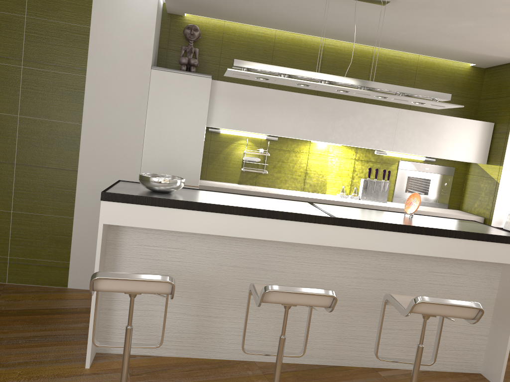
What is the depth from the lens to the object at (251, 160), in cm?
450.1
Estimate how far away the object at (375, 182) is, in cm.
465.3
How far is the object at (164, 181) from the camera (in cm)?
303.1
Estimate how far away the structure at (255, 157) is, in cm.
453.8
